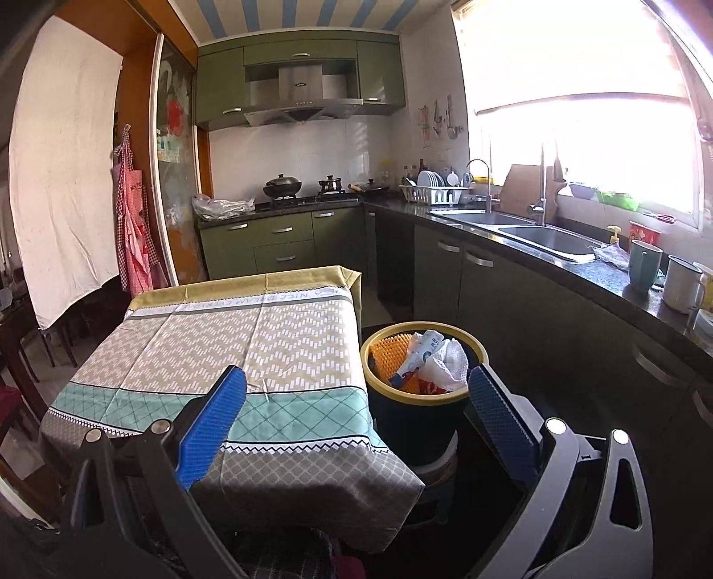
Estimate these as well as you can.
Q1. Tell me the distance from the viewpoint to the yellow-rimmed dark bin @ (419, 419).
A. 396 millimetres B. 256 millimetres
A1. A. 396 millimetres

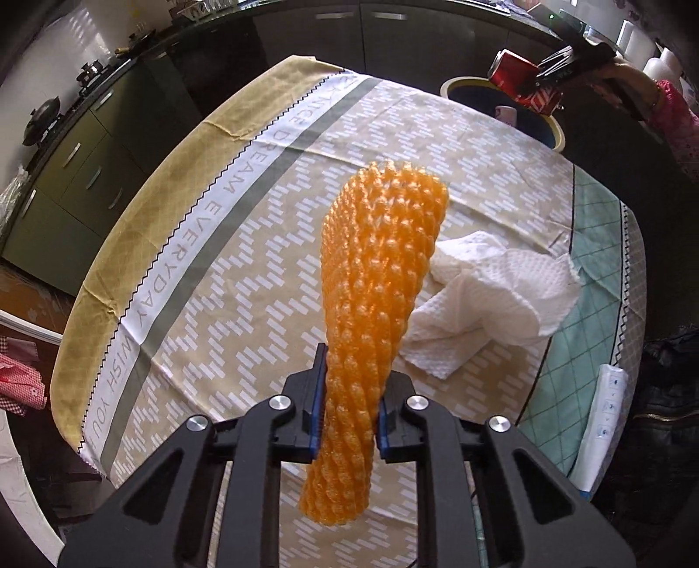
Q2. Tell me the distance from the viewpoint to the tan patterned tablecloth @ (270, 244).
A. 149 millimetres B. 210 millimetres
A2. B. 210 millimetres

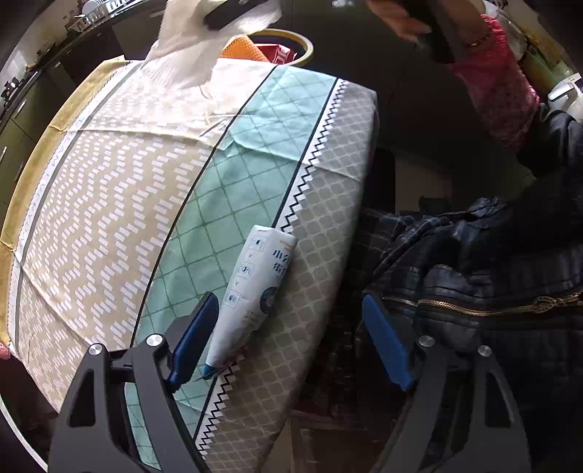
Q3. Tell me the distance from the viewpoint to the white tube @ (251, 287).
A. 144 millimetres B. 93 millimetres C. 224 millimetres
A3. A. 144 millimetres

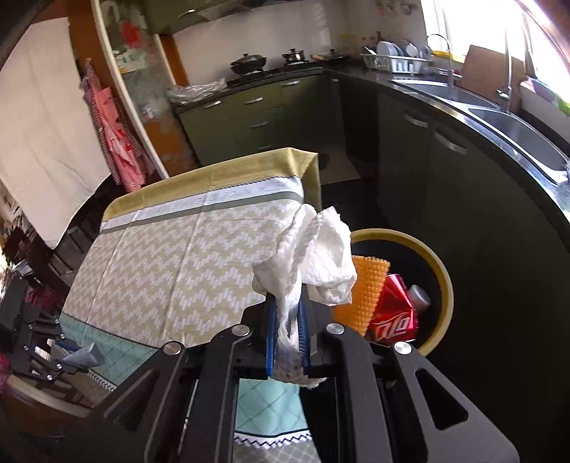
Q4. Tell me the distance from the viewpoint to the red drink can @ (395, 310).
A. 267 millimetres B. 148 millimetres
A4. A. 267 millimetres

